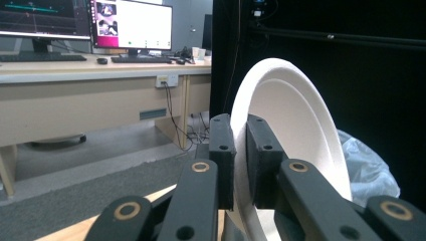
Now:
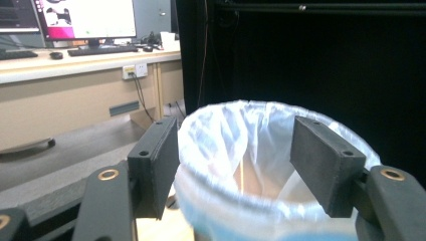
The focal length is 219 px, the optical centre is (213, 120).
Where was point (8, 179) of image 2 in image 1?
[44, 166]
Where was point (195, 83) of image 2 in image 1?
[221, 97]
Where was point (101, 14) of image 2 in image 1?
[144, 28]
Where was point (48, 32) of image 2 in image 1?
[97, 40]
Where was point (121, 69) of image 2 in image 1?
[155, 78]
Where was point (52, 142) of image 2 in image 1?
[84, 138]
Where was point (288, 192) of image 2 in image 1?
hidden
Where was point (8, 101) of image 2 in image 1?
[58, 97]
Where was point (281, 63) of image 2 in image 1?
hidden
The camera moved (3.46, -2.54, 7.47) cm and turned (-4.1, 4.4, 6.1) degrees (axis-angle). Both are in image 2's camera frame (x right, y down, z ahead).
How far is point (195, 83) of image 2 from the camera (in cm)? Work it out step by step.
In image 1: (221, 97)
Lens distortion: small
Without the rotation = (221, 97) rotated by (4.1, -4.4, -6.1) degrees = (201, 81)
Parallax in x = 201 - 195 = 6 px, too small to triangulate
Estimated depth ≈ 151.4 cm
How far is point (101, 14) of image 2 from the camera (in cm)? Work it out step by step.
In image 1: (144, 28)
Lens distortion: small
Without the rotation = (144, 28) rotated by (4.1, -4.4, -6.1) degrees = (111, 15)
Parallax in x = 111 - 101 = 10 px
Pixels from centre = 111 - 213 = -102 px
Depth = (focal length · move right - pixels from centre · move ahead) / parallax = (219 · 3.46 - (-102) · 7.47) / 10 = (757.74 - (-761.94)) / 10 = 1519.68 / 10 = 152.0 cm
